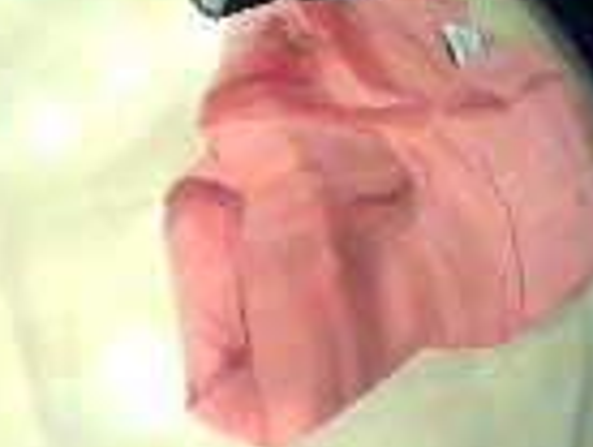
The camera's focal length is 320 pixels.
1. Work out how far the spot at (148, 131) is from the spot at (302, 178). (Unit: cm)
11.4 cm
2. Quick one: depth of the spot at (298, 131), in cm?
17.8 cm
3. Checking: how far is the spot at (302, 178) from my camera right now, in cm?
16.5 cm
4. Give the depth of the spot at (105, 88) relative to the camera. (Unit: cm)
21.3 cm
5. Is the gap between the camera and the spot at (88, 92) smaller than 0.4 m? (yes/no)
yes
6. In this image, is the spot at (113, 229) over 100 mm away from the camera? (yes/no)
yes
